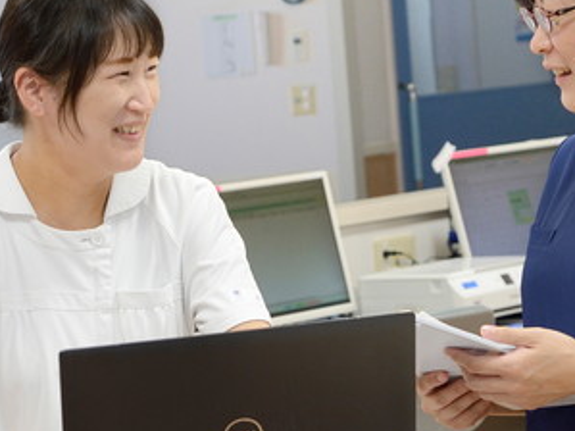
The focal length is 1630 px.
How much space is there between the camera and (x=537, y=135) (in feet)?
23.1

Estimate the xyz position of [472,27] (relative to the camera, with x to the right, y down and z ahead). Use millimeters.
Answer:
(785, -797, 6909)

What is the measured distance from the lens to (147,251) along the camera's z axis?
208 centimetres

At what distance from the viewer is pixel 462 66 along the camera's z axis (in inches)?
272

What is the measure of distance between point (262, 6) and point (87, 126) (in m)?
4.50

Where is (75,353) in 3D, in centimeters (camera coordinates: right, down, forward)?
(-20, 13, 158)

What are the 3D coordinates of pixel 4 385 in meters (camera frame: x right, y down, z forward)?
(-0.35, 0.21, 2.01)

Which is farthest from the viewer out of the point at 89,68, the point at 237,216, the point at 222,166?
the point at 222,166

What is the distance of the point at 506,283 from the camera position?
4.31 m

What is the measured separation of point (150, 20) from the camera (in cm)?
205

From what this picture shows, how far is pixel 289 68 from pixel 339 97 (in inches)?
9.9

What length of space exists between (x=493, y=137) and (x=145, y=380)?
5474mm

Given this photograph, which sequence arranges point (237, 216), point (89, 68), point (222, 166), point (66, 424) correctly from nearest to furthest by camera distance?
point (66, 424)
point (89, 68)
point (237, 216)
point (222, 166)

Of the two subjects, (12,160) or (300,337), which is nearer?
(300,337)

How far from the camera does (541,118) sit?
23.1 ft

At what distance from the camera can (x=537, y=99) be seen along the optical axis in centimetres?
703

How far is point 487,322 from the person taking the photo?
3634 mm

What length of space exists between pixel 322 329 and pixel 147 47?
58cm

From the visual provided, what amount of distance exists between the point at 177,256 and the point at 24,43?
0.33 metres

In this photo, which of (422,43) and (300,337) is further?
(422,43)

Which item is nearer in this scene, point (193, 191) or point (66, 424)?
point (66, 424)

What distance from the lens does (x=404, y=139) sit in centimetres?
673

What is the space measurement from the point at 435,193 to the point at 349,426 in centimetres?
321
